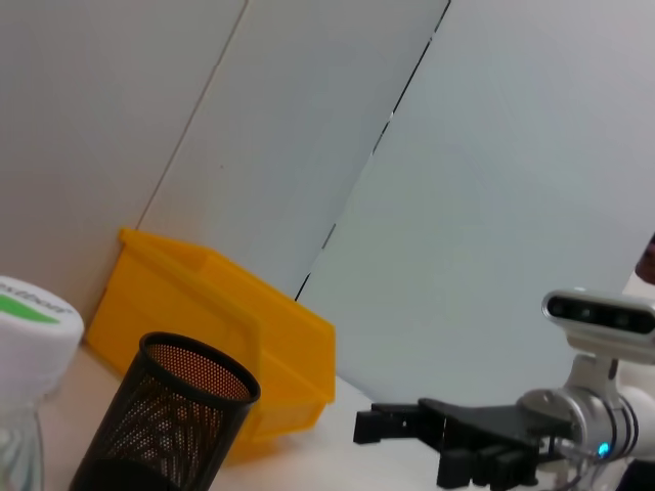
Which is closer to the camera if you compare the point at (x=454, y=139) and the point at (x=248, y=401)?

The point at (x=248, y=401) is nearer the lens.

Am I right that the point at (x=164, y=452) is closer to the camera than the point at (x=604, y=285), or not? Answer yes or no.

yes

how far away is the point at (x=191, y=169) from the camera in this shot

Maybe 24.5 in.

Depth estimate for the point at (x=68, y=187), please.

Somewhere near 20.0 in.

Depth reading at the point at (x=538, y=217)?

It's roughly 34.6 in from the lens.

